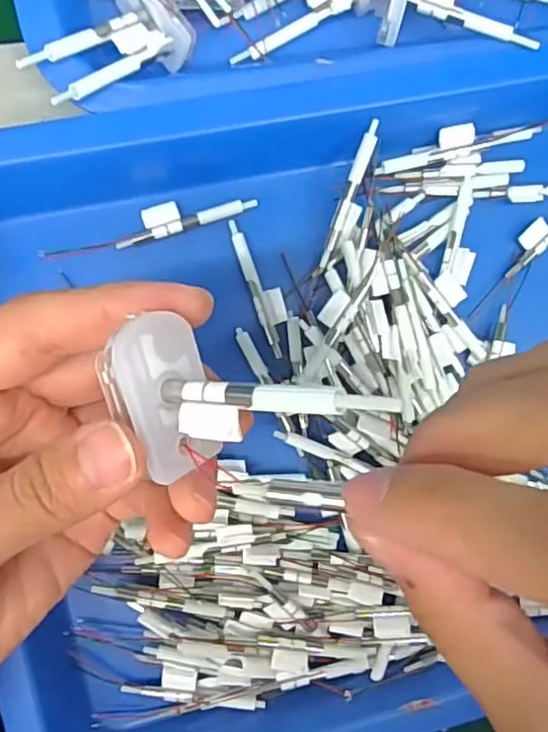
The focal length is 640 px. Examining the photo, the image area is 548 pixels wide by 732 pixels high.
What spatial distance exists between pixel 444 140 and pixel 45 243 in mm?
170

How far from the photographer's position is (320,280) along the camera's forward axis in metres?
0.28

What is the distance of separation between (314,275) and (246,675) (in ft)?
0.56

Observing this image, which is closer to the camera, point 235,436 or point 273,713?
point 235,436

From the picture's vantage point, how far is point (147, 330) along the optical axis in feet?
0.46

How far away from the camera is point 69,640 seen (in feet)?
0.87

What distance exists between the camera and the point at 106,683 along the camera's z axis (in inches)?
10.47

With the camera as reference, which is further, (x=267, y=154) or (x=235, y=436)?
(x=267, y=154)

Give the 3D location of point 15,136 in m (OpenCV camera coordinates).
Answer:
(-0.092, -0.081, 0.242)

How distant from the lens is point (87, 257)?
0.874 feet

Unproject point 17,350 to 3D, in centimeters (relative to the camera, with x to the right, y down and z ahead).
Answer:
(-5.9, -0.3, 15.1)

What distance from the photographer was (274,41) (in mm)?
274

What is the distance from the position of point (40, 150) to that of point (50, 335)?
0.12 m

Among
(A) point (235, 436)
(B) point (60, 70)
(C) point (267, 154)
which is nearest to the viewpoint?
(A) point (235, 436)

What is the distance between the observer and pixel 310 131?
268 millimetres

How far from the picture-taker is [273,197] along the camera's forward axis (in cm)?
27.6

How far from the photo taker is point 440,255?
28.2 cm

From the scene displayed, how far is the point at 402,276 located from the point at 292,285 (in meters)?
0.05

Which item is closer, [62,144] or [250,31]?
[62,144]

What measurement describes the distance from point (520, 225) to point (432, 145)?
0.05 m

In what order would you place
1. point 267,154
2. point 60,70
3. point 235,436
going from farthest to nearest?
1. point 267,154
2. point 60,70
3. point 235,436

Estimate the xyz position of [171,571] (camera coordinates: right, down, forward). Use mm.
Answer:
(-42, 86, 263)
